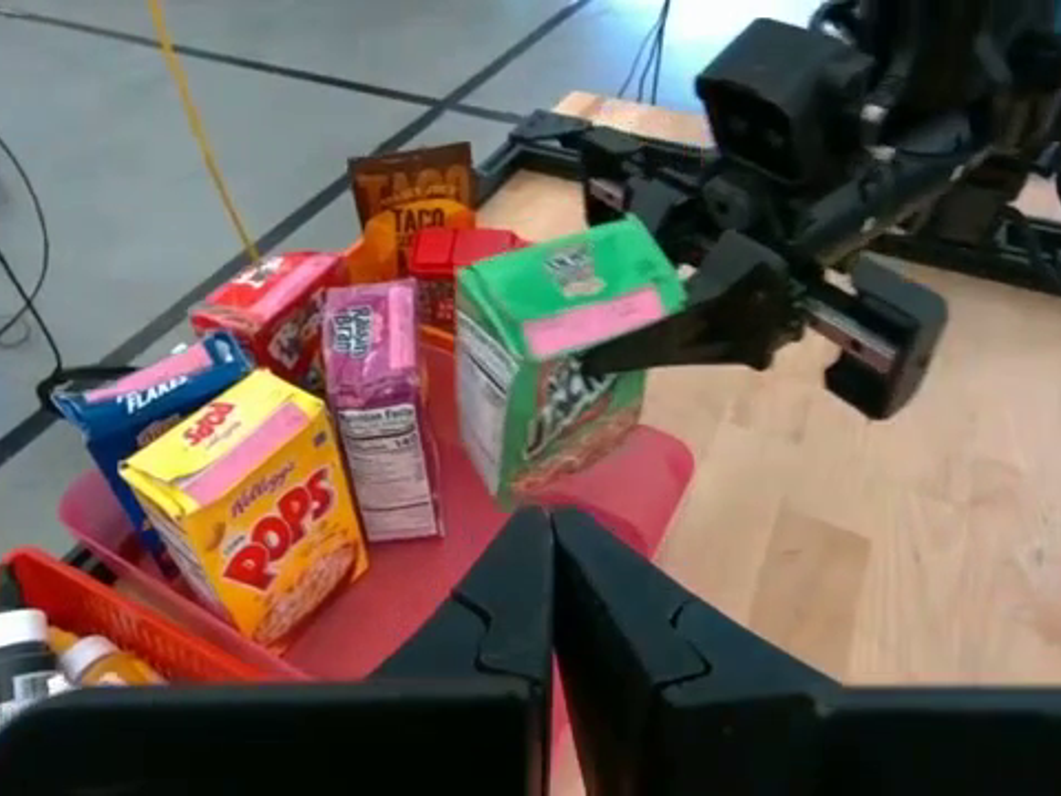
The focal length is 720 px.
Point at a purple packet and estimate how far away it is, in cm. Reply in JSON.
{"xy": [370, 310], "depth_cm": 32.8}
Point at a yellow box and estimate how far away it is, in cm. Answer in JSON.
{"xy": [237, 478], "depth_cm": 26.7}
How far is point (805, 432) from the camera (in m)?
0.435
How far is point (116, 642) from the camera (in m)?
0.320
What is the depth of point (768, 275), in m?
0.263
